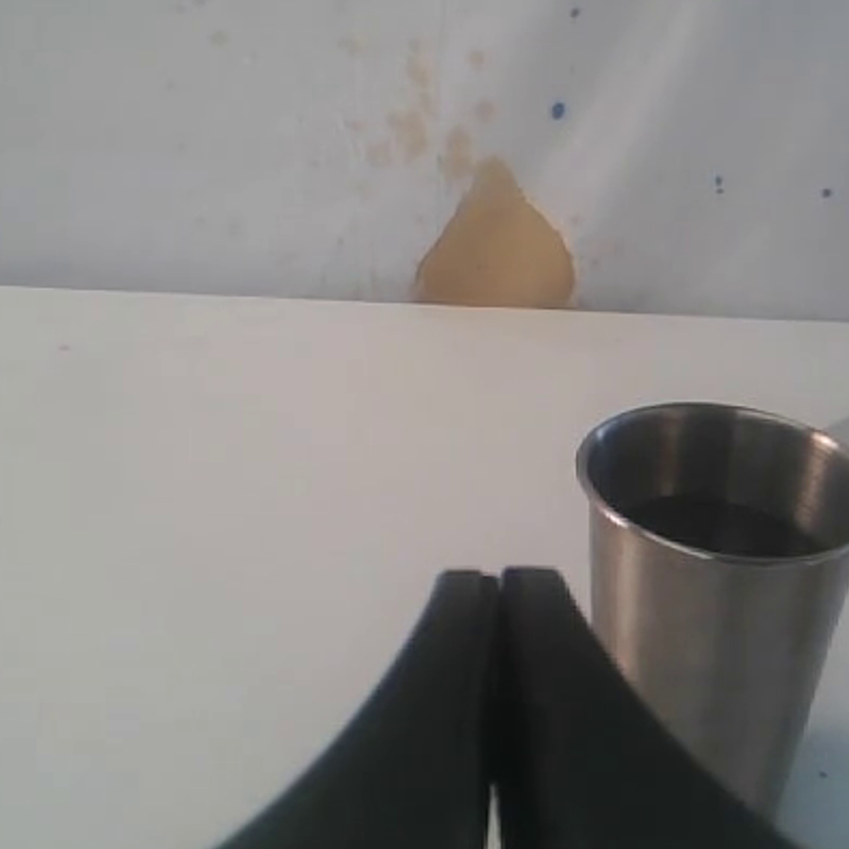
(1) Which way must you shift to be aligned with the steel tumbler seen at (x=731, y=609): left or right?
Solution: Right, no doubt.
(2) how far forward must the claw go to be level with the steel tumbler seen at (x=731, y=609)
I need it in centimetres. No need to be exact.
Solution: 14 centimetres more.
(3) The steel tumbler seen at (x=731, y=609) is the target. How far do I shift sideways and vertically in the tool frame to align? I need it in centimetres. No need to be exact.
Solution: Move 7 centimetres to the right and 9 centimetres down.
